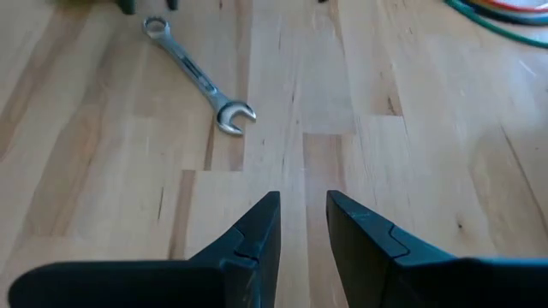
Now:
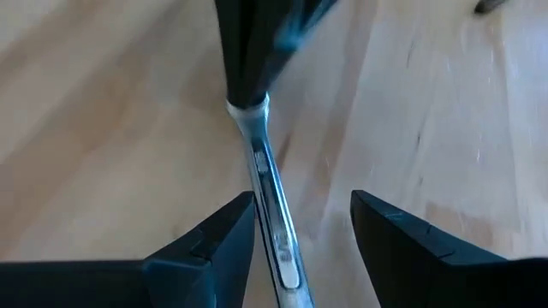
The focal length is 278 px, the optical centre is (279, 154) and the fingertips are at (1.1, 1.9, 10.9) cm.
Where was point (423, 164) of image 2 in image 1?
[297, 109]
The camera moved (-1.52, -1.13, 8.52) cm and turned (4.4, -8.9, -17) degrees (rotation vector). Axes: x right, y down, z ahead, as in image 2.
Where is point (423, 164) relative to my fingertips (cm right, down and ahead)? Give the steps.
Same point in image 1: (297, 109)
Lens distortion: small
With the camera's turn undone = (297, 109) rotated by (-4.4, 8.9, 17) degrees = (350, 143)
Shift in x = 350 − 423 = -73 px
Pixels from centre = 350 − 279 = 71 px
Depth = (focal length × move right − pixels from centre × move ahead) ÷ shift = (278 × (-1.52) − 71 × 8.52) ÷ (-73) = (-422.56 − 604.92) ÷ (-73) = -1027.48 ÷ (-73) = 14.1 cm
Right of the camera = (x − centre x) × depth ÷ focal length = (423 − 279) × 14.1 ÷ 278 = 7.3 cm
Down from the camera = (y − centre y) × depth ÷ focal length = (164 − 154) × 14.1 ÷ 278 = 0.5 cm
From the fingertips = (right, down, depth) − fingertips = (7.3, 0.5, 14.1) − (1.1, 1.9, 10.9) = (6.2, -1.4, 3.2) cm
Between the fingers? no
